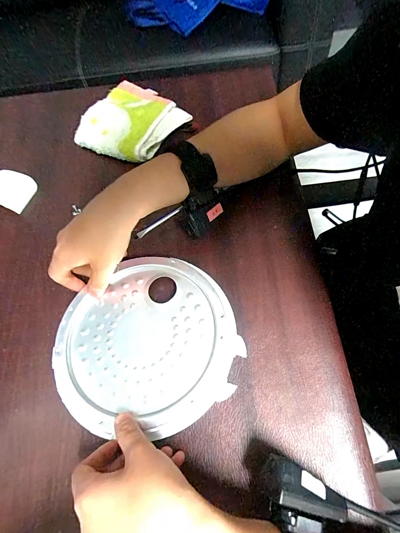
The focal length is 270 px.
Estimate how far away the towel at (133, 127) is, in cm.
42.1
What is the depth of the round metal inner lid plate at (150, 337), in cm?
30.1
